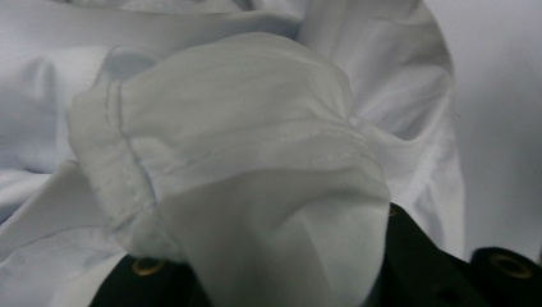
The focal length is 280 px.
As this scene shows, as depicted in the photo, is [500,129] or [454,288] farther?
[500,129]

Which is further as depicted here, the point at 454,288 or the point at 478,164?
the point at 478,164

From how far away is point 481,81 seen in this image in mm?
215

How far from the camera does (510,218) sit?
0.182 m

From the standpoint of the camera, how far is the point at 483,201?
183 mm

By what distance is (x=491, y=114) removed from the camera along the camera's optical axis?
0.674ft

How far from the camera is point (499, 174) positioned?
0.190m

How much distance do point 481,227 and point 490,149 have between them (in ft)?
0.187

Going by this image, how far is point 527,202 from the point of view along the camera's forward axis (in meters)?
0.186

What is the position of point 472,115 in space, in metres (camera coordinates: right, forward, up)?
(0.148, 0.202, 0.028)

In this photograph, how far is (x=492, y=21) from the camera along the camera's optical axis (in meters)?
0.240

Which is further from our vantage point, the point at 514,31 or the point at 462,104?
the point at 514,31

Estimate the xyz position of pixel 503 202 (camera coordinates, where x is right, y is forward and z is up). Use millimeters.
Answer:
(155, 184, -33)

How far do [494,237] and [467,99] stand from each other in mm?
100

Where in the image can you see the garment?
(256,128)

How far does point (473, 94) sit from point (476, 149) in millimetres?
46

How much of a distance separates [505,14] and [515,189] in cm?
16.5

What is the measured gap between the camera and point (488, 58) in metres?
0.225
